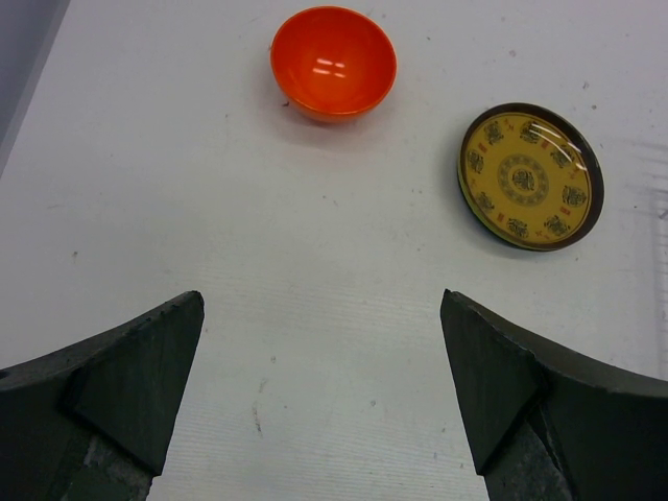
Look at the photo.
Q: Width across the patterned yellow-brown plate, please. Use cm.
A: 15.1 centimeters
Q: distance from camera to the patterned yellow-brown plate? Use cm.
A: Roughly 40.1 centimeters from the viewpoint.
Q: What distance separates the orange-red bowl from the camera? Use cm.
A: It's 38.8 centimeters away.
